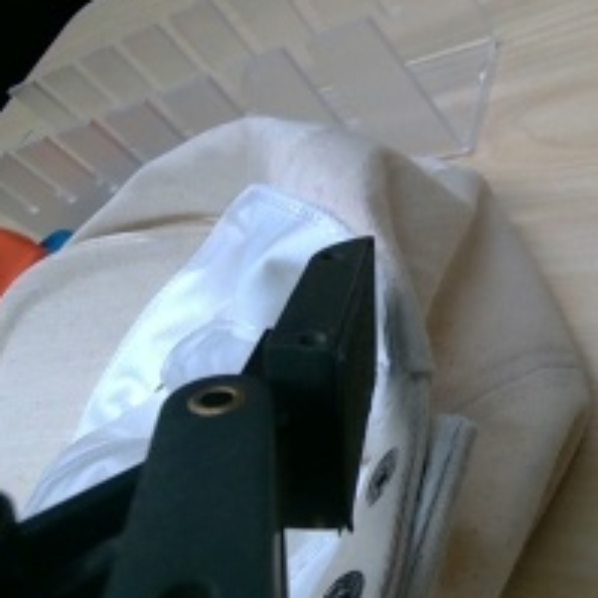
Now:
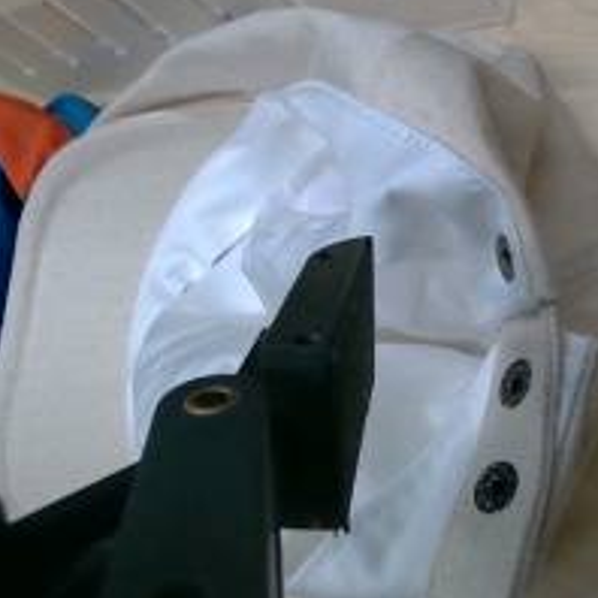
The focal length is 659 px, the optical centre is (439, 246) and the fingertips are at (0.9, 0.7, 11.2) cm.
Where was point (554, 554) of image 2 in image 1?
out of view
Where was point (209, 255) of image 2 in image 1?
[155, 380]
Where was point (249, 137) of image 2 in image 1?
[206, 257]
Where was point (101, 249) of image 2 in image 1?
[50, 372]
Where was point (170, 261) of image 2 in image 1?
[115, 386]
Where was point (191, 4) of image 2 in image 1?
[176, 140]
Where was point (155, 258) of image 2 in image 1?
[102, 383]
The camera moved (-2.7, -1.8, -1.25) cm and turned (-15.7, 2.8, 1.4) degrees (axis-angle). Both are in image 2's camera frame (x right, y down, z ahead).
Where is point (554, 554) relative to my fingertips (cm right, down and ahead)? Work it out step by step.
Same point in image 1: out of view, so can't triangulate
Estimated depth ≈ 17.5 cm
Right of the camera = (x - centre x) · depth / focal length = (554 - 439) · 17.5 / 659 = 3.1 cm
Down from the camera = (y - centre y) · depth / focal length = (554 - 246) · 17.5 / 659 = 8.2 cm
From the fingertips = (right, down, depth) - fingertips = (3.1, 8.2, 17.5) - (0.9, 0.7, 11.2) = (2.2, 7.5, 6.3) cm
Between the fingers? no
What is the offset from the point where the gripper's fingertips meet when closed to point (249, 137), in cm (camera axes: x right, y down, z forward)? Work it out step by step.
Same point in image 1: (206, 257)
Lens distortion: small
Corrected for the turn = (206, 257) rotated by (15.7, -2.8, -1.4) degrees = (159, 78)
Disparity in x = 159 - 249 = -90 px
Pixels from centre = 159 - 439 = -280 px
Depth = (focal length · move right - pixels from centre · move ahead) / disparity = (659 · (-2.7) - (-280) · (-1.25)) / (-90) = (-1779.3 - 350) / (-90) = -2129.3 / (-90) = 23.7 cm
Right of the camera = (x - centre x) · depth / focal length = (249 - 439) · 23.7 / 659 = -6.8 cm
Down from the camera = (y - centre y) · depth / focal length = (137 - 246) · 23.7 / 659 = -3.9 cm
From the fingertips = (right, down, depth) - fingertips = (-6.8, -3.9, 23.7) - (0.9, 0.7, 11.2) = (-7.7, -4.6, 12.5) cm
Between the fingers? no
